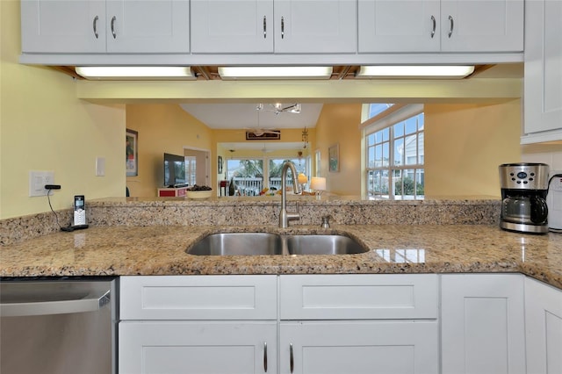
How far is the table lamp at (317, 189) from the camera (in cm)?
412.1
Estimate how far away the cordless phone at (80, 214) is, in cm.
142.4
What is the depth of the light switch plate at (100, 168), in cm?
166.3
